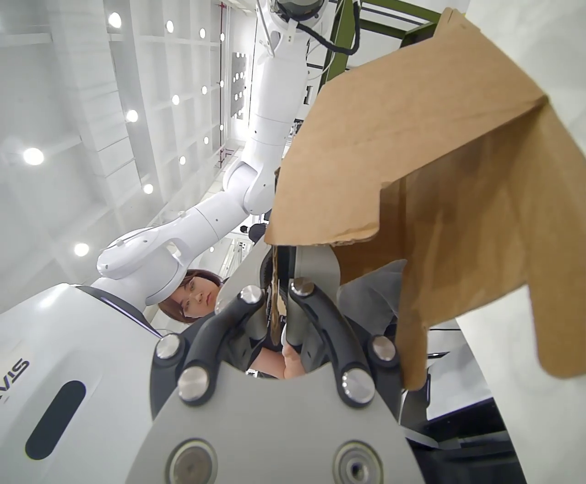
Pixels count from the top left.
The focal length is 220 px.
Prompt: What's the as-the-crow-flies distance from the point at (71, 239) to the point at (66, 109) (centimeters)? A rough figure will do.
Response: 197 centimeters

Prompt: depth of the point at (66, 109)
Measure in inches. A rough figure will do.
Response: 115 inches

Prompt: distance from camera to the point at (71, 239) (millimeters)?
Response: 3311 millimeters

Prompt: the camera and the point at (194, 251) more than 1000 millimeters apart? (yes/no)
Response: No

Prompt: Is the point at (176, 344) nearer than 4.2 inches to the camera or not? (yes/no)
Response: Yes

